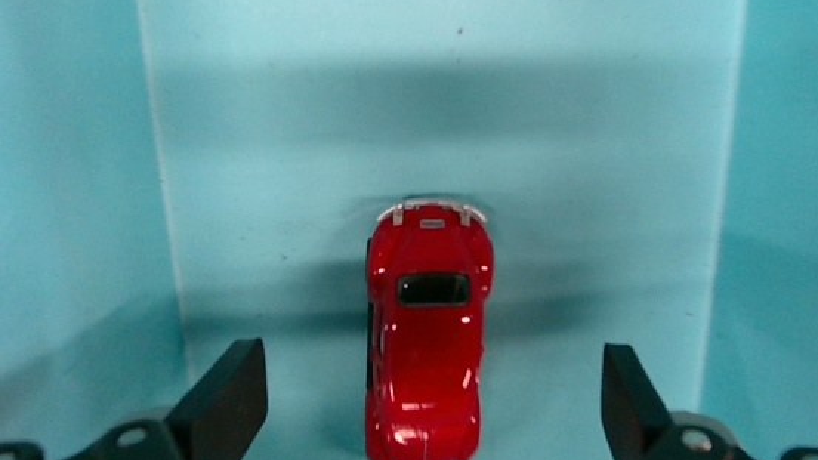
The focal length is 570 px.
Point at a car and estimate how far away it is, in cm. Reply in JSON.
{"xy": [429, 265], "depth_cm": 18.7}
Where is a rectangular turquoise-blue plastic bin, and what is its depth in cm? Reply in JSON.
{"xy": [639, 22], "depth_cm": 21.4}
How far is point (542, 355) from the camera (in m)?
0.243
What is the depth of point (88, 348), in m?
0.160
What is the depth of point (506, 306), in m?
0.235
